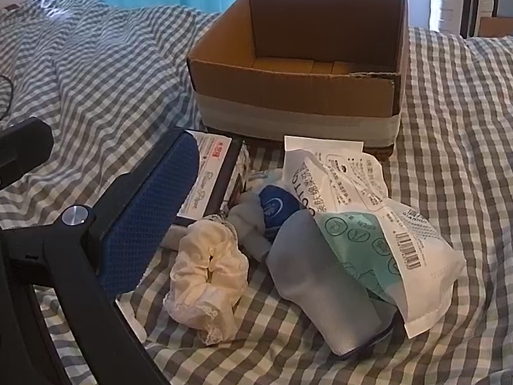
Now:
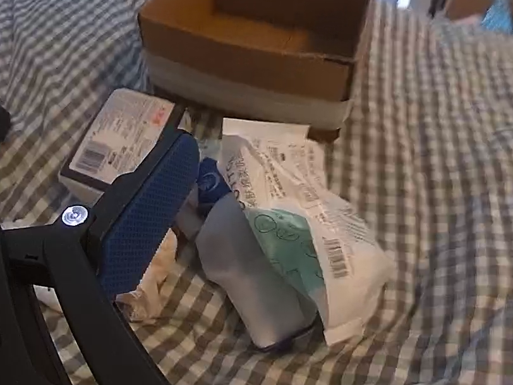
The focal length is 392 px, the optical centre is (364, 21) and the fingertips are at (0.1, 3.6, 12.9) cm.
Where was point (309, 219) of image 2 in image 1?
[378, 216]
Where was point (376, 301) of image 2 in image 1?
[450, 297]
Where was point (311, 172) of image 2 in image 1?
[372, 183]
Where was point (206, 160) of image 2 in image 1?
[269, 188]
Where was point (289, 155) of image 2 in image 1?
[349, 167]
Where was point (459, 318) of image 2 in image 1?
out of view
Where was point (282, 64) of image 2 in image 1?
[330, 87]
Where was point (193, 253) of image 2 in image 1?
[264, 274]
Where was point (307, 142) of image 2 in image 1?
[365, 155]
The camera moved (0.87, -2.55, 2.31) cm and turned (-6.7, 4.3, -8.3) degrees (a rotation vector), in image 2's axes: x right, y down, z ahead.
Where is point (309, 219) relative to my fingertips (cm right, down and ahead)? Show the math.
In image 1: (378, 216)
Lens distortion: significant, but it mostly cancels in the depth
With the camera's turn undone = (378, 216) rotated by (6.7, -4.3, 8.3) degrees = (325, 160)
Parallax in y = 160 − 219 = -59 px
Pixels from centre = 160 − 21 = 139 px
Depth = (focal length × move down − pixels from centre × move ahead) / parallax = (392 × (-2.55) − 139 × 2.31) / (-59) = (-999.6 − 321.09) / (-59) = -1320.69 / (-59) = 22.4 cm
Right of the camera ≈ -3.4 cm
Down from the camera ≈ 12.6 cm
From the fingertips = (right, down, depth) − fingertips = (-3.4, 12.6, 22.4) − (0.1, 3.6, 12.9) = (-3.5, 9.0, 9.5) cm
Between the fingers? no
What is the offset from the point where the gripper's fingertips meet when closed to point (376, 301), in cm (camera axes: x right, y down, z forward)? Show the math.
In image 1: (450, 297)
Lens distortion: significant, but it mostly cancels in the depth
With the camera's turn undone = (450, 297) rotated by (6.7, -4.3, 8.3) degrees = (381, 238)
Parallax in y = 238 − 301 = -63 px
Pixels from centre = 238 − 21 = 217 px
Depth = (focal length × move down − pixels from centre × move ahead) / parallax = (392 × (-2.55) − 217 × 2.31) / (-63) = (-999.6 − 501.27) / (-63) = -1500.87 / (-63) = 23.8 cm
Right of the camera ≈ 1.0 cm
Down from the camera ≈ 21.1 cm
From the fingertips = (right, down, depth) − fingertips = (1.0, 21.1, 23.8) − (0.1, 3.6, 12.9) = (0.9, 17.5, 10.9) cm
Between the fingers? no
